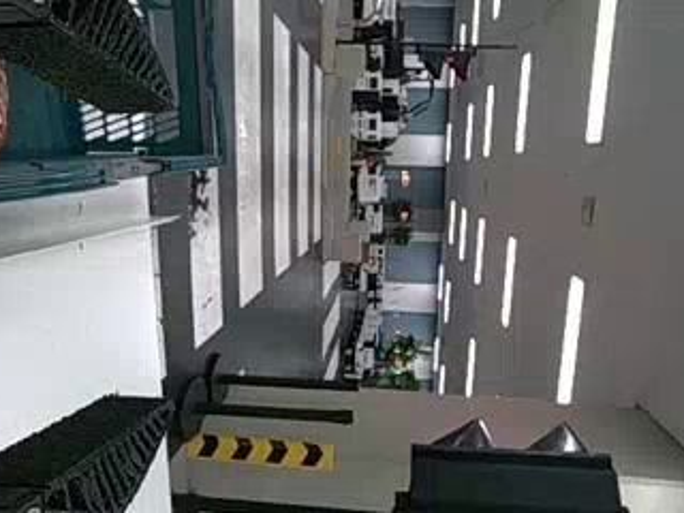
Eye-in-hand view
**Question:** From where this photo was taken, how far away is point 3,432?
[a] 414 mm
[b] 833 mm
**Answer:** [a]

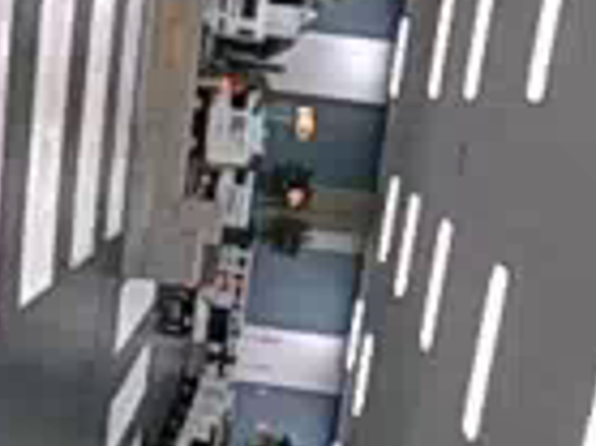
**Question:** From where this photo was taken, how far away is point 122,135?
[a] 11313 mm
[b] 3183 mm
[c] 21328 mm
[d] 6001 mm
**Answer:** [d]

